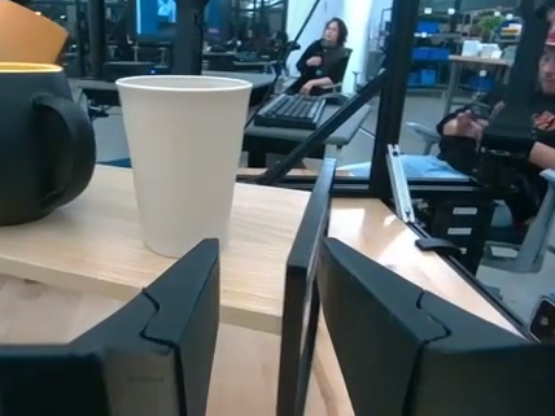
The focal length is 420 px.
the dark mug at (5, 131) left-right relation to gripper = left
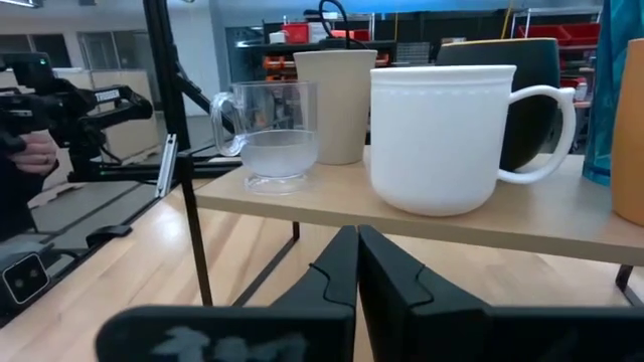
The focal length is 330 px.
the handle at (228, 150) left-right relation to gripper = left
